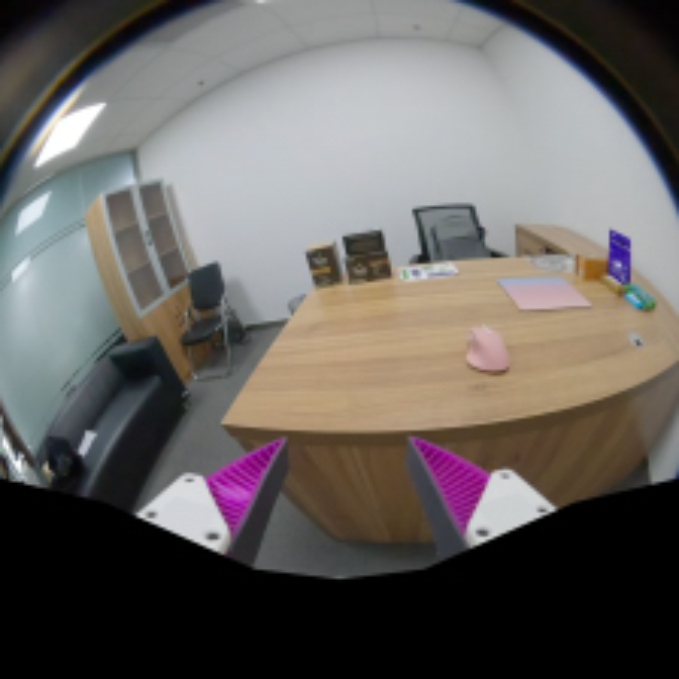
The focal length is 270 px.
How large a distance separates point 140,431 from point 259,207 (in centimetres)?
193.8

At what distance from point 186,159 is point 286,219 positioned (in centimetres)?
130.6

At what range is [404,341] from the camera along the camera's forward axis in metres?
0.540

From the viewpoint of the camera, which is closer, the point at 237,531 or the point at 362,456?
the point at 237,531

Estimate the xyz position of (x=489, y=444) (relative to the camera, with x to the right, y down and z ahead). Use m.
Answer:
(0.236, 0.166, 0.346)

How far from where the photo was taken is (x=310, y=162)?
1.720m

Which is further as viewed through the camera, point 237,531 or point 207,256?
point 207,256

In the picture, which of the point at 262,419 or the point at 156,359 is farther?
the point at 156,359

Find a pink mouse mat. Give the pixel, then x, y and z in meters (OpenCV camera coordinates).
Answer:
(547, 295), at (0.564, -0.118, 0.549)

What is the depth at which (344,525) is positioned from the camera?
2.169ft

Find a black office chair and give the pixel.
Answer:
(450, 231)

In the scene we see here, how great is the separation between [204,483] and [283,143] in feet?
7.500

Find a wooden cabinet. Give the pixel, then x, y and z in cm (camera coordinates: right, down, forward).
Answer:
[140, 250], at (-164.1, -73.0, 162.1)

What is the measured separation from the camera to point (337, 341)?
1.989ft

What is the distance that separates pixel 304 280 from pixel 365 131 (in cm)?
136.7

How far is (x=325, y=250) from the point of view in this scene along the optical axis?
0.873 meters

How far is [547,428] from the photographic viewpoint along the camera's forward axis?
12.10 inches

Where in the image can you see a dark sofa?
(107, 416)

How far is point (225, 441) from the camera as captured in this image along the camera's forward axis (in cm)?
139.8

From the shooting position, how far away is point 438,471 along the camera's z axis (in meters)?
0.112

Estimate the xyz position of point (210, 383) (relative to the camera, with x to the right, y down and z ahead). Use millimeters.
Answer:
(-1064, 368, 1982)

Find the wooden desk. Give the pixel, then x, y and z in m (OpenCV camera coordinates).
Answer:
(380, 365), at (0.076, 0.050, 0.493)
